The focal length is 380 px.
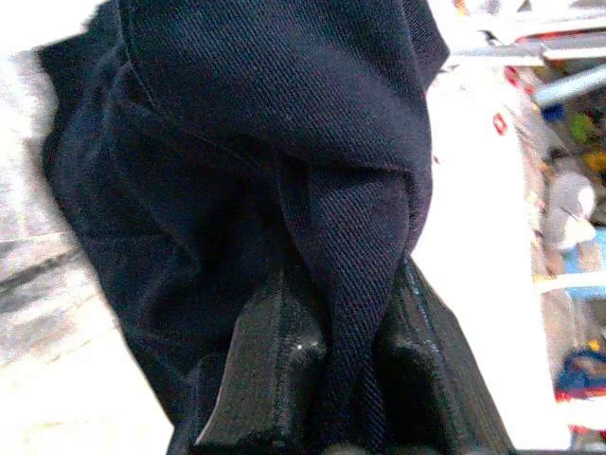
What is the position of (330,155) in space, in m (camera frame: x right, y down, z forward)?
(0.005, -0.011, 0.065)

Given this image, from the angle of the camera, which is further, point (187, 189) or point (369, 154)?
point (187, 189)

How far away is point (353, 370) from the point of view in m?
0.06

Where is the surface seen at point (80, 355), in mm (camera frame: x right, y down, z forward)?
(-398, 247, 694)

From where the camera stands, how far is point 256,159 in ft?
0.27

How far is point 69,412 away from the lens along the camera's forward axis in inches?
26.74

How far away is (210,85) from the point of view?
6.8cm

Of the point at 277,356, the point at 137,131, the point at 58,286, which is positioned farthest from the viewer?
the point at 58,286

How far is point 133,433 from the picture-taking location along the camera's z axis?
729 millimetres

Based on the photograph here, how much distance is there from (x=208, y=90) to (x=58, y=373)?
31.04 inches

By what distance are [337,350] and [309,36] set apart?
2.12 inches

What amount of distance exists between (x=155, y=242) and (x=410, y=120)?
3.37 inches

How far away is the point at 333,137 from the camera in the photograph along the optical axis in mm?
64

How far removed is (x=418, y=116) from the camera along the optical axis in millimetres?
76

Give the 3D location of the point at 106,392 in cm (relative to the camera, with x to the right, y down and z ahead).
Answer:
(-36.0, 32.1, 71.0)

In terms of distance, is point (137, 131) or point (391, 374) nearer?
point (391, 374)

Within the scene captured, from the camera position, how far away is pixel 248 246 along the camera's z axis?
10.6 centimetres

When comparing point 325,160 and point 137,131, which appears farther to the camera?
point 137,131

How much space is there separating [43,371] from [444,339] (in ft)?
2.63

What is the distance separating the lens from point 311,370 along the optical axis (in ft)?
0.20

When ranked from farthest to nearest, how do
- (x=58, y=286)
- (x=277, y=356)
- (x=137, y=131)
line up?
1. (x=58, y=286)
2. (x=137, y=131)
3. (x=277, y=356)

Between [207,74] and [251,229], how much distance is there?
0.152 feet

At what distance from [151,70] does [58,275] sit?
74.6 cm
